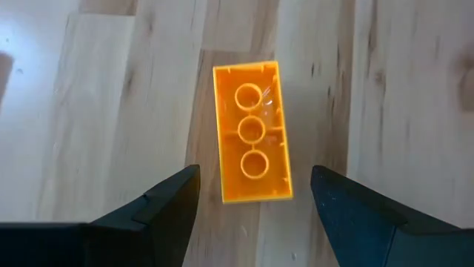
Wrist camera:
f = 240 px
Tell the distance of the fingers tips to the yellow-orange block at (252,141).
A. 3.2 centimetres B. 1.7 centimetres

B

